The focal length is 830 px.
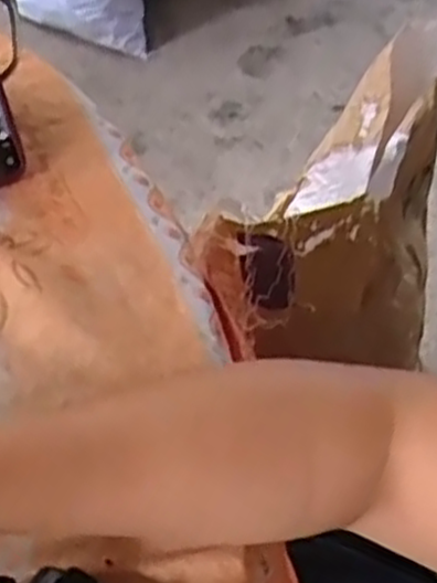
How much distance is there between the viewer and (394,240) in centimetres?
86.2

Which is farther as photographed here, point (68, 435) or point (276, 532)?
point (276, 532)

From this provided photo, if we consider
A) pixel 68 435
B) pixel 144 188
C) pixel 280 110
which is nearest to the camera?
pixel 68 435

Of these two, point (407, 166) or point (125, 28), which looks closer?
point (407, 166)

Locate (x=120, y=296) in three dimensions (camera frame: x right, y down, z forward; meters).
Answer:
(-0.052, 0.003, 0.441)

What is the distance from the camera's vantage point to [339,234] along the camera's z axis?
72.7 cm

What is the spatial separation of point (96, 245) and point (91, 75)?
1112 millimetres

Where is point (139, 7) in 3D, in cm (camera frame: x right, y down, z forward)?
(-13.1, -46.5, 140.7)

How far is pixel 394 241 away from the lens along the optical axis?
0.858 meters

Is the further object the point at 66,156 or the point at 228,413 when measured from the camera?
the point at 66,156

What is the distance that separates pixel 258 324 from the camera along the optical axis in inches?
30.49

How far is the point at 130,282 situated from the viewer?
0.448 metres

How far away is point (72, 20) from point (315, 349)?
88.7 centimetres

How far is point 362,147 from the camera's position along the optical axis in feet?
2.773

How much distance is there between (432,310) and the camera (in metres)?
1.329

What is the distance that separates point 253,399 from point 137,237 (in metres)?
0.162

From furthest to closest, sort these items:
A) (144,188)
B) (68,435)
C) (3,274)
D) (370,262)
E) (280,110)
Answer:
(280,110) > (370,262) > (144,188) > (3,274) > (68,435)

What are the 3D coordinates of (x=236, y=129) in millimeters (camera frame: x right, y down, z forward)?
(30, -268, 1414)

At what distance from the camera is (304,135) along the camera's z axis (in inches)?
56.13

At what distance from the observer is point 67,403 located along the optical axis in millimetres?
393

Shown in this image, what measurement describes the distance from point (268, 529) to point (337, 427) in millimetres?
53

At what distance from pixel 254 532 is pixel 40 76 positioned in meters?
0.352

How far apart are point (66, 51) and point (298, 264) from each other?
0.939 meters
